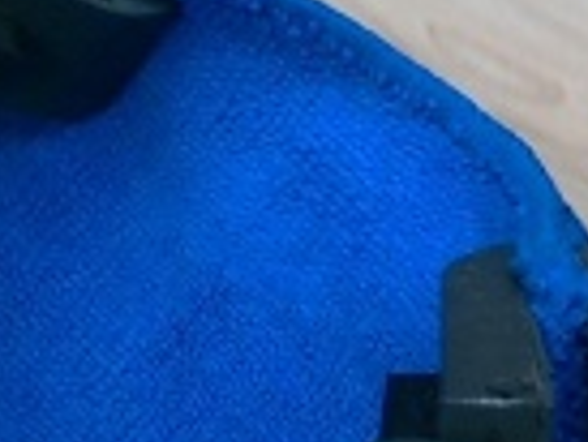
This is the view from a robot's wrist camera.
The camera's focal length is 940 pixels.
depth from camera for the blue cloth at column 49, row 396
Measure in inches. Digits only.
5.1
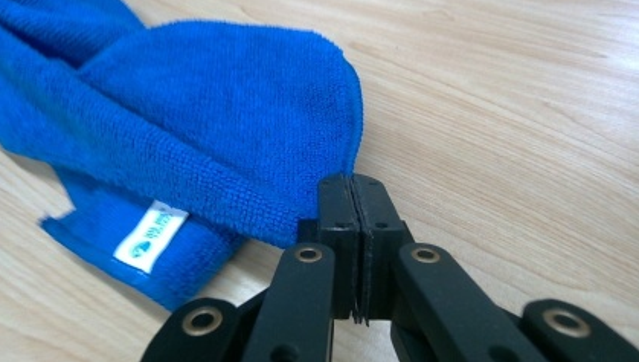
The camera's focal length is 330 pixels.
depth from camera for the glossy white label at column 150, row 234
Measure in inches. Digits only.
4.5
